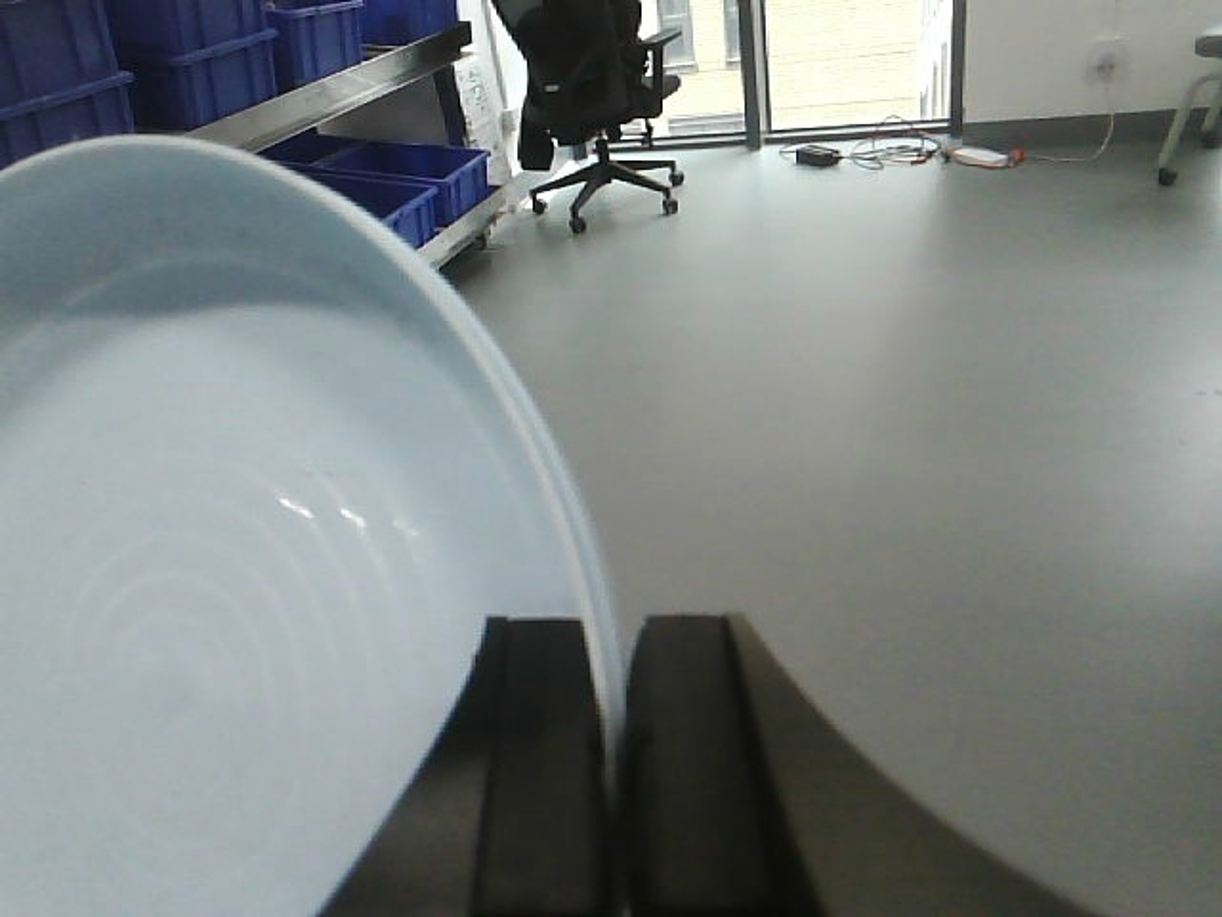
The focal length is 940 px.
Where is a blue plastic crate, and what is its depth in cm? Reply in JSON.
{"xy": [188, 90], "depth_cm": 203.6}
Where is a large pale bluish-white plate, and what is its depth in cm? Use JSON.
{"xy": [281, 476], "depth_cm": 15.7}
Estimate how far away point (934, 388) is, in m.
2.081
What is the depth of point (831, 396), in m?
2.131
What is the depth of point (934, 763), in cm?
125.4
